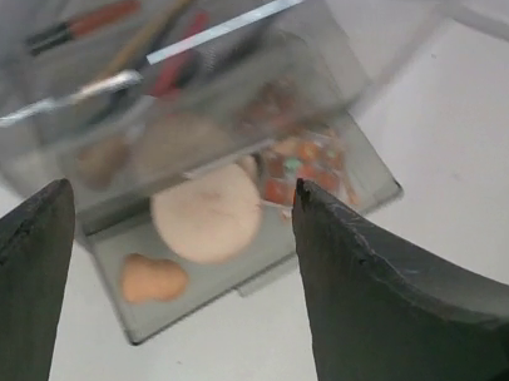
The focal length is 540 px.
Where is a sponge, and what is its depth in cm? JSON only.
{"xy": [153, 276], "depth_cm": 41.4}
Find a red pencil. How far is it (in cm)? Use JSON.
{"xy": [88, 24], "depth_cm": 45.7}
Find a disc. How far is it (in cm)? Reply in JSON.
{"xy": [204, 213], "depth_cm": 44.1}
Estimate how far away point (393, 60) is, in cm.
58.5
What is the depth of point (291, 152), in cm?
45.8
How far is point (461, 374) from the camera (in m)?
0.06
